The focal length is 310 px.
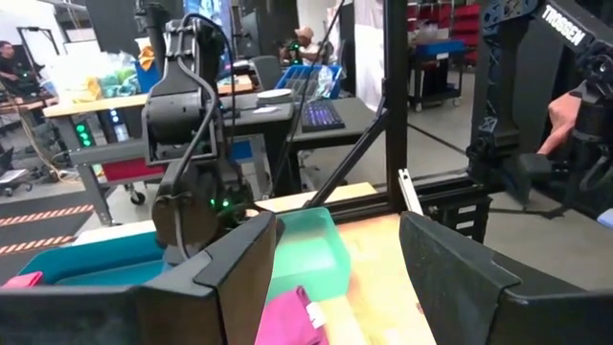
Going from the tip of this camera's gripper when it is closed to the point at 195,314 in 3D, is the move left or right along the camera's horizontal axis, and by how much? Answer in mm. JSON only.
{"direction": "left", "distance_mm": 28}

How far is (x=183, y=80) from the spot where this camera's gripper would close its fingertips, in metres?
0.324

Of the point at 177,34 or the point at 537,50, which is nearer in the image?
the point at 177,34

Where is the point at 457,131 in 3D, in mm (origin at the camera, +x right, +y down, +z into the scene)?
(1784, -527, 3721)

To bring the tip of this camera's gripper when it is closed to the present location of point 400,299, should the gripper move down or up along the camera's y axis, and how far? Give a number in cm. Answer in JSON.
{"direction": "down", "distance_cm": 17.2}

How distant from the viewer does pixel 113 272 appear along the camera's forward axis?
60.2cm

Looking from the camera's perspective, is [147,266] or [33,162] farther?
[33,162]

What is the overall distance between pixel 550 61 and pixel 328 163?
1.827 meters

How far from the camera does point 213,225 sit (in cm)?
31.0

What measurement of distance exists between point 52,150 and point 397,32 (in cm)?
470.7

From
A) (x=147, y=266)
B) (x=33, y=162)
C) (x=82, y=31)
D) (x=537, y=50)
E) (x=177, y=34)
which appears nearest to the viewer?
(x=177, y=34)

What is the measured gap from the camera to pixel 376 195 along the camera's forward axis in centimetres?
74.7

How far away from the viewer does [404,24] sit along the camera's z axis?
54.3cm

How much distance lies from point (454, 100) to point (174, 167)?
557.9cm

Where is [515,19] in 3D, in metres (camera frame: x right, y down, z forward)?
(0.358, -0.270, 0.531)

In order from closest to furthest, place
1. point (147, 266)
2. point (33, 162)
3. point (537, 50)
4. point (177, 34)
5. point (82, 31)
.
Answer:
point (177, 34)
point (147, 266)
point (537, 50)
point (33, 162)
point (82, 31)

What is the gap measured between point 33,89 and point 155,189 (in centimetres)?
243.8

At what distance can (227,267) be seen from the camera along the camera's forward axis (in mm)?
66

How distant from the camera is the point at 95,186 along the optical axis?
215.0 centimetres

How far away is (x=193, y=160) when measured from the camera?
1.080 ft

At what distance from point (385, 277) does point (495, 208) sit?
6.655 ft

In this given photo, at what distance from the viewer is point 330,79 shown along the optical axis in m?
2.262

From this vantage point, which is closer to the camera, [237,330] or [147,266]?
[237,330]

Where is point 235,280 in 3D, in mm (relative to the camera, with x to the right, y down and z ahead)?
(-16, 22, 66)

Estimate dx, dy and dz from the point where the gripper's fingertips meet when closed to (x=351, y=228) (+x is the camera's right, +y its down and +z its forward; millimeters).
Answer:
(82, 95, 560)

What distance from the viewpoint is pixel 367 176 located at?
2647 millimetres

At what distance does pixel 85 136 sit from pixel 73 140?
90 mm
